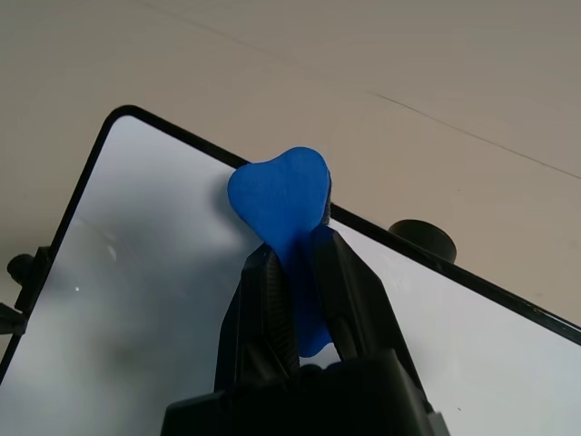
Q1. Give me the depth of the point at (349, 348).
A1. 78 mm

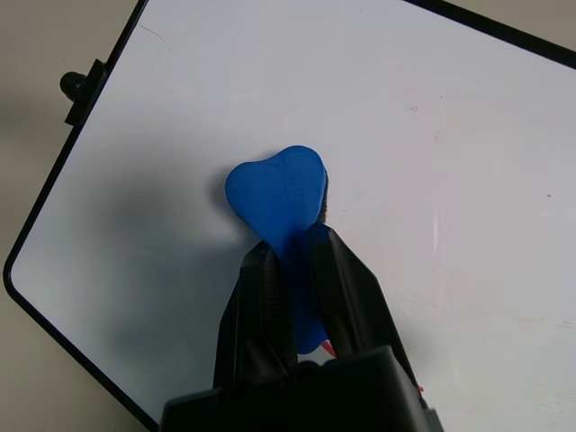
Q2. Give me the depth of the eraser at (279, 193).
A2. 127 mm

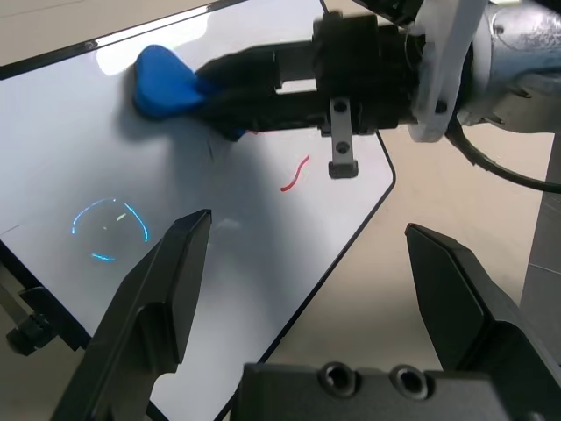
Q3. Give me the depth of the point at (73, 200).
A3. 176 mm

